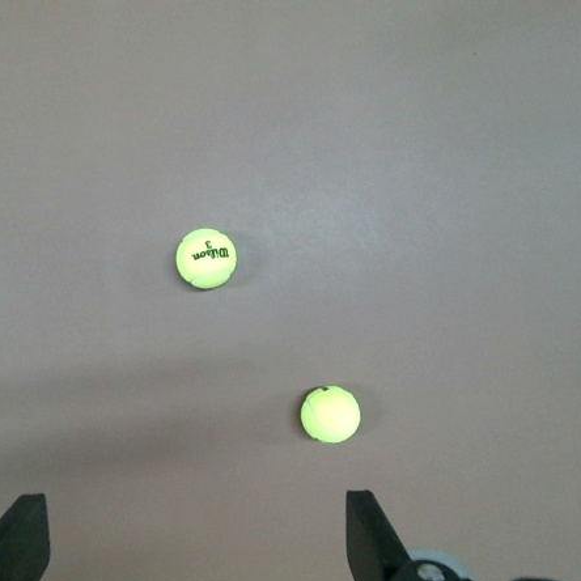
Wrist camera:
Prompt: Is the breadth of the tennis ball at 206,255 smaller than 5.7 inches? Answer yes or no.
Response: Yes.

